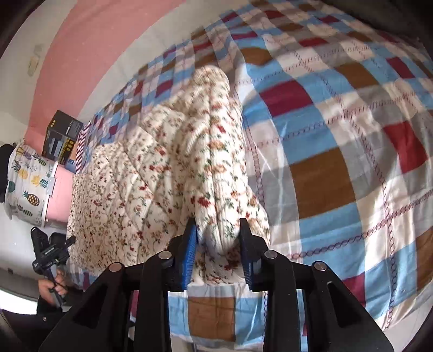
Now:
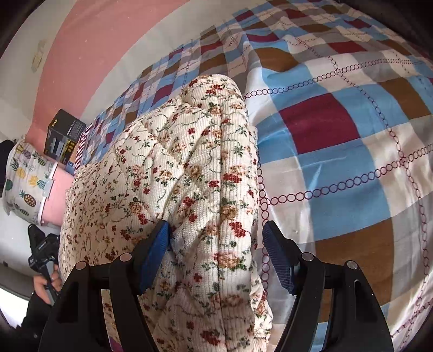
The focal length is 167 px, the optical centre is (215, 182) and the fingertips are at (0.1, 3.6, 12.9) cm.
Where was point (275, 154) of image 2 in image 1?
[257, 119]
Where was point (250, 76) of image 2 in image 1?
[237, 70]
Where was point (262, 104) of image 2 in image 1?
[247, 90]
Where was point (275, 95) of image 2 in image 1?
[256, 83]
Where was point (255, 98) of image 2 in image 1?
[242, 87]
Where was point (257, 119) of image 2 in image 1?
[244, 100]
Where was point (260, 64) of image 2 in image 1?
[244, 60]
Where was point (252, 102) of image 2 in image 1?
[240, 90]
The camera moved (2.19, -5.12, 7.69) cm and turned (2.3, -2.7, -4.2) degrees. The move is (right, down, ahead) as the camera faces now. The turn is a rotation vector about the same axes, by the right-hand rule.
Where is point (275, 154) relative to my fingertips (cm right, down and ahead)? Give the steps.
Same point in image 1: (257, 119)
Lens distortion: too large to triangulate
Depth ≈ 14.7 cm
Right of the camera ≈ 5.6 cm
Down from the camera ≈ -2.6 cm
Offset = (right, down, depth) - fingertips = (5.6, -2.6, 14.7) - (0.1, 3.6, 12.9) = (5.5, -6.2, 1.8) cm
Would the fingertips close on that exact spot? no
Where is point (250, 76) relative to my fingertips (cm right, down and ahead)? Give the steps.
Same point in image 1: (237, 70)
Lens distortion: too large to triangulate
Depth ≈ 17.9 cm
Right of the camera ≈ 4.5 cm
Down from the camera ≈ -13.6 cm
Offset = (right, down, depth) - fingertips = (4.5, -13.6, 17.9) - (0.1, 3.6, 12.9) = (4.4, -17.2, 5.0) cm
Would the fingertips close on that exact spot? no
